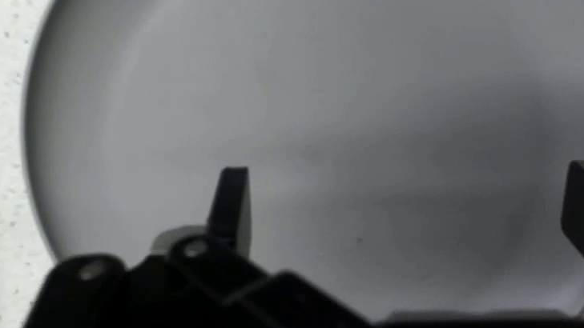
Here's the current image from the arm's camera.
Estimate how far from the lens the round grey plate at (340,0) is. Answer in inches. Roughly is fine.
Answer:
10 inches
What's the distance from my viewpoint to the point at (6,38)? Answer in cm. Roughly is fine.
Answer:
27 centimetres
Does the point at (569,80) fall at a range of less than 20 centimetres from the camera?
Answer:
no
